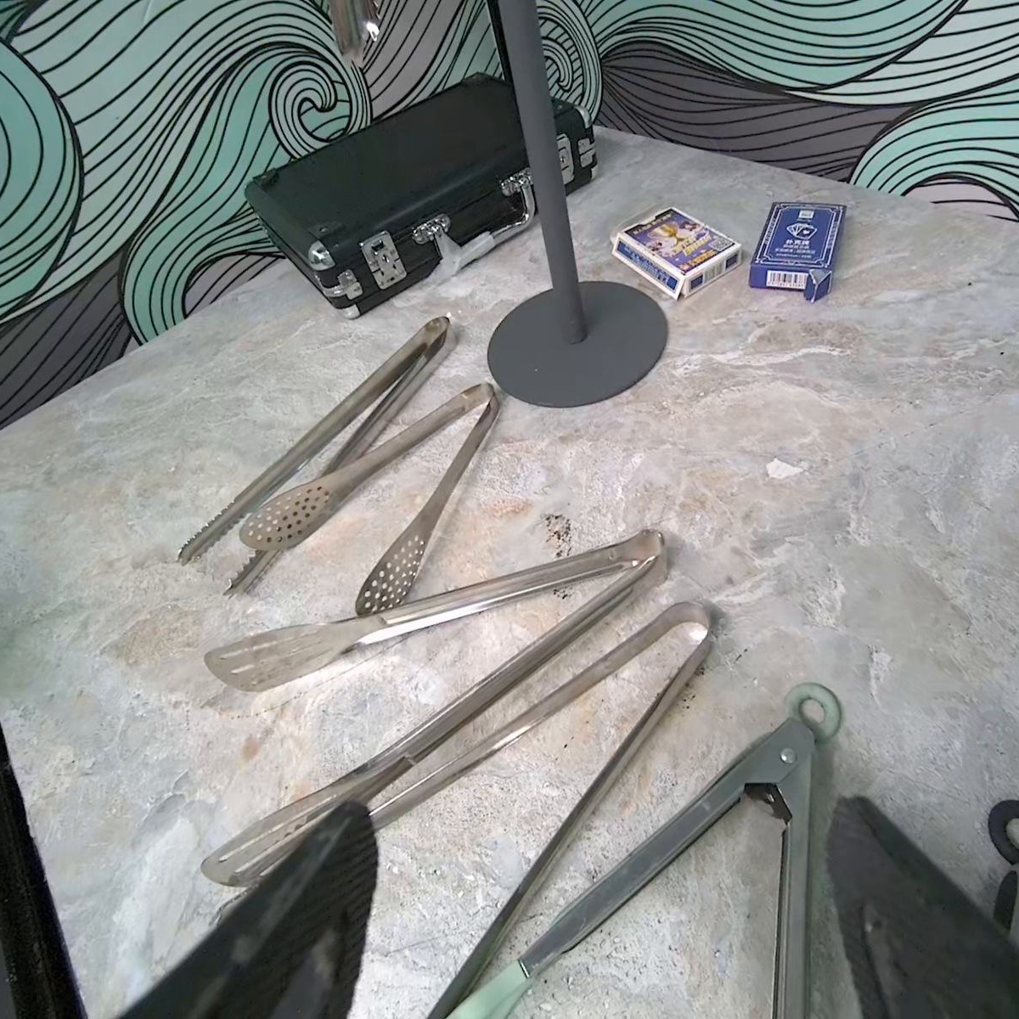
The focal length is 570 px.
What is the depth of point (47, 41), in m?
0.464
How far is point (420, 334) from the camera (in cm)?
48.3
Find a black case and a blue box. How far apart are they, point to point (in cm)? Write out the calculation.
Black case: at (357, 206), depth ≈ 51.9 cm
Blue box: at (792, 263), depth ≈ 45.5 cm
Offset in the image plane ≈ 38.0 cm
Depth offset = 51.9 − 45.5 = 6.4 cm
Distance = √(offset in the image plane² + depth offset²) = √(38.0² + 6.4²) = 38.5 cm
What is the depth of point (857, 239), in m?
0.492
